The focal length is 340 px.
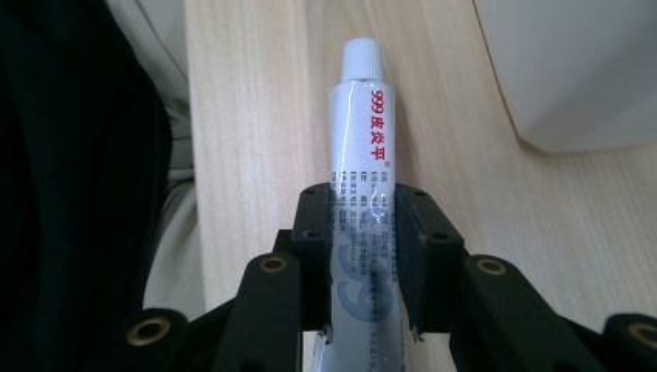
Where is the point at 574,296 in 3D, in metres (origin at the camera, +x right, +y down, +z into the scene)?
(0.084, 0.038, 0.114)

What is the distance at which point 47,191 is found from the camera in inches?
6.68

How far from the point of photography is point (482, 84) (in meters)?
0.135

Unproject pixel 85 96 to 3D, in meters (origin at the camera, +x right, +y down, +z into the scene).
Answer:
(-0.136, -0.050, 0.188)

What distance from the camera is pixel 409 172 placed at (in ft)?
0.429

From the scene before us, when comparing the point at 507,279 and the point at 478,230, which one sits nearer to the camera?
the point at 507,279

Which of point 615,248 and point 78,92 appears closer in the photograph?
point 615,248

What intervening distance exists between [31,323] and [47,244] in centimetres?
3.9

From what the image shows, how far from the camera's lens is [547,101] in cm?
9.9

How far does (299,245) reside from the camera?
0.229 ft

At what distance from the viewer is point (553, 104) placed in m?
0.096

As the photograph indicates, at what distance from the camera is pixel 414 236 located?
0.074 metres

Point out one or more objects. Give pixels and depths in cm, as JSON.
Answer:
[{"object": "white ointment tube", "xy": [361, 155], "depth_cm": 8.6}]

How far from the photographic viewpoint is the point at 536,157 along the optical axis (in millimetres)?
125

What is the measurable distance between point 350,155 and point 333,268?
2.9 centimetres

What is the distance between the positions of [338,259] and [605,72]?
2.93 inches

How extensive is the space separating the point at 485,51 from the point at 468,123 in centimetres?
3.2
